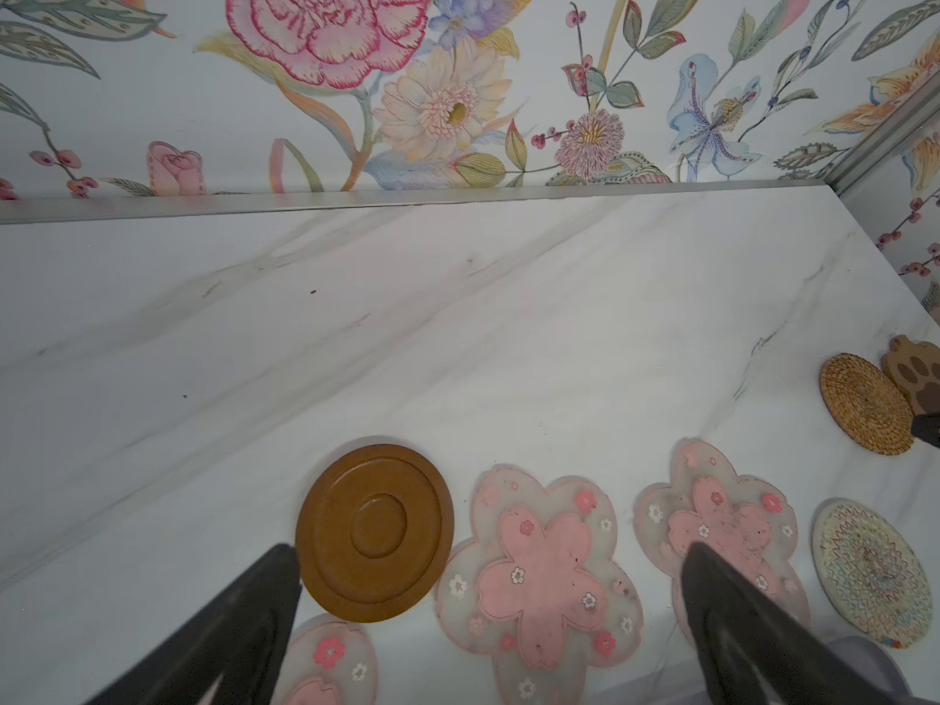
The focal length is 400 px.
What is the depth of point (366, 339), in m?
0.35
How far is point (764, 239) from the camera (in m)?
0.53
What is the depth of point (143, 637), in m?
0.24
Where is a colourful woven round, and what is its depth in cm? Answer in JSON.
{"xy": [870, 571], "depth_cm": 34.9}
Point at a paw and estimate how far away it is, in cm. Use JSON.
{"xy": [937, 388], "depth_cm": 45.4}
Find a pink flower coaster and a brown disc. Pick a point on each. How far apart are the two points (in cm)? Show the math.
Pink flower coaster: pixel (537, 600), depth ~ 29.0 cm
Brown disc: pixel (376, 512), depth ~ 29.0 cm
Difference across the image ~ 13.3 cm
Depth difference = 29.0 - 29.0 = 0.0 cm
Distance = sqrt(difference across the image**2 + depth difference**2) = sqrt(13.3**2 + 0.0**2) = 13.3 cm
